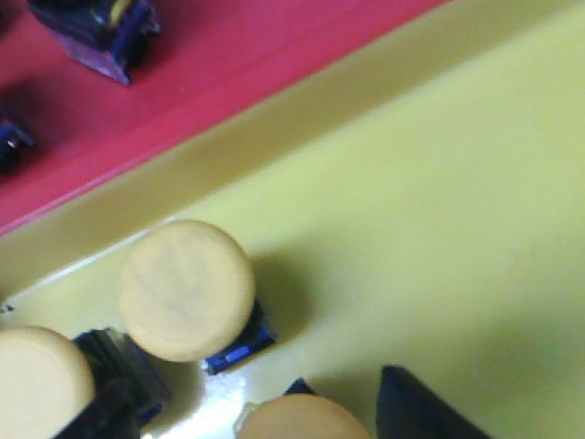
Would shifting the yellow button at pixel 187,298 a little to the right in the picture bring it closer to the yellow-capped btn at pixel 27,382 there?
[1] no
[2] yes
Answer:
[1]
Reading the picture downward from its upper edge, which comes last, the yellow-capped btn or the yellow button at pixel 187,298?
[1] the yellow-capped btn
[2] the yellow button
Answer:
[1]
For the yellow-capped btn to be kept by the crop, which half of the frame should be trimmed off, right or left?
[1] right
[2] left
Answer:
[1]
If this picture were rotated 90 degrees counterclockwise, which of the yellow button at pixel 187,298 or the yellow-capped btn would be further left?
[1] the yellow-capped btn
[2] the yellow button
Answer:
[2]
